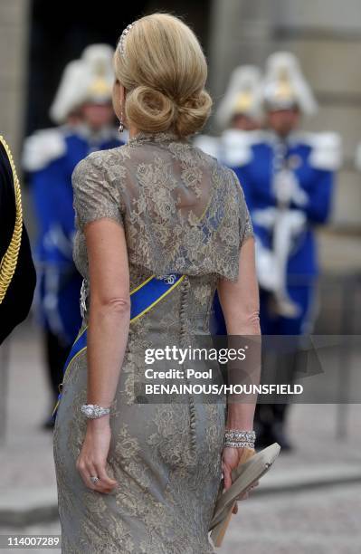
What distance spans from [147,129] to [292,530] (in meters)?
5.99

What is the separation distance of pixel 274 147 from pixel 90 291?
9606 mm

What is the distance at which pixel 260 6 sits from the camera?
88.1ft

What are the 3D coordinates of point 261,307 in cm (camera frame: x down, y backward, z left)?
(17, -1608, -46)

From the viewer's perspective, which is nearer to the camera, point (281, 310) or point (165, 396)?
point (165, 396)

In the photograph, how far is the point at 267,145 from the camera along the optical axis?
16.5m

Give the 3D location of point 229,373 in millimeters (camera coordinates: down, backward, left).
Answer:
(249, -7363, -126)

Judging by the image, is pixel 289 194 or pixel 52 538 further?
pixel 289 194

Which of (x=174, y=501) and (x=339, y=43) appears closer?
(x=174, y=501)

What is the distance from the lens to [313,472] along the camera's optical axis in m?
15.1

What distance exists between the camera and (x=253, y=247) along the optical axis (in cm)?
747

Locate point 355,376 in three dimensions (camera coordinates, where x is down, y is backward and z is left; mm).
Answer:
(700, -20125, -1233)

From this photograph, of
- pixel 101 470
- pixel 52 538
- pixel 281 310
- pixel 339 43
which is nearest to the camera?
pixel 101 470

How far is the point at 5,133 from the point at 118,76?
1903 cm

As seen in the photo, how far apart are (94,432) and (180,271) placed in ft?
1.64

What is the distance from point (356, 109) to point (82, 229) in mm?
20613

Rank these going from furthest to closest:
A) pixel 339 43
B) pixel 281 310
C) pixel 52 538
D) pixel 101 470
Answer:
pixel 339 43 → pixel 281 310 → pixel 52 538 → pixel 101 470

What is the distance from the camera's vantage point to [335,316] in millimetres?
23500

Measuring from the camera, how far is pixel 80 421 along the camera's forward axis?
690 cm

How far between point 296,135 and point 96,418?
10.5 m

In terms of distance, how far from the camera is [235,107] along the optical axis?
62.4 ft

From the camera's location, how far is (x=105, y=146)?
16781 mm

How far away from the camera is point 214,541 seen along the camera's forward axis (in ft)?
24.0
